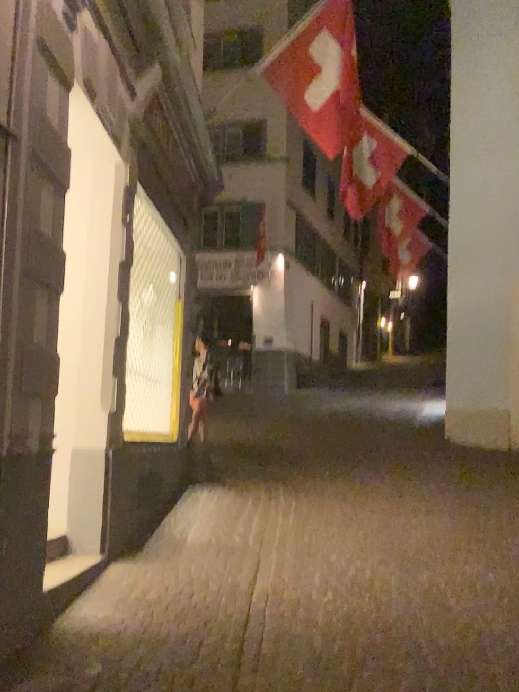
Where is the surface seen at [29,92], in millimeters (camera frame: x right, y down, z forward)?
(-1077, -1188, 4003)

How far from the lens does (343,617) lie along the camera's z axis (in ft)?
16.0

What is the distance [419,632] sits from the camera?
4670 mm

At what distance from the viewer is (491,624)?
4.81 meters

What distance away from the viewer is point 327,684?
12.8 feet

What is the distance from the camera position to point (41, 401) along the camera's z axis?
418 cm

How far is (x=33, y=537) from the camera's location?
418 cm

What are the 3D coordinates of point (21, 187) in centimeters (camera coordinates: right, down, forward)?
(-109, -73, 391)

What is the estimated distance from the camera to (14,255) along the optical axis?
3.88 m

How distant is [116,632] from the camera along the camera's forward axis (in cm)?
442

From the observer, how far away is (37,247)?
4.08 metres
